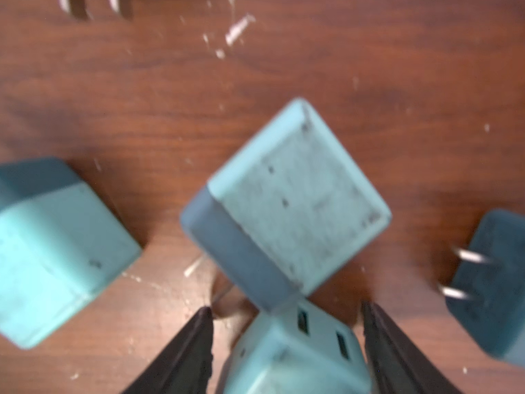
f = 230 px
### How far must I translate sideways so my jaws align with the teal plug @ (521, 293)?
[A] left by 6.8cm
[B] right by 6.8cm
[B]

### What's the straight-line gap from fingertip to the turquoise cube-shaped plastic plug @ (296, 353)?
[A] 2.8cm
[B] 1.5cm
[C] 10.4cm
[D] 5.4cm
[A]

